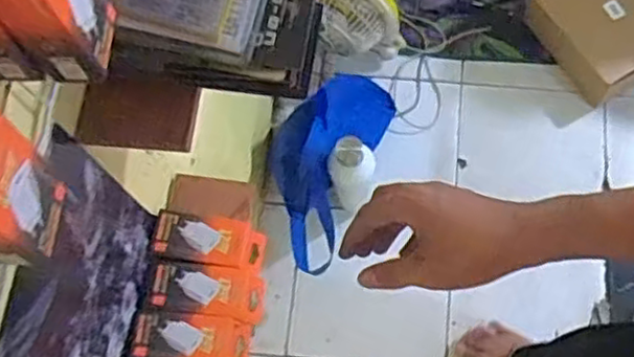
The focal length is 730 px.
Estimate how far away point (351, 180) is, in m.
1.267
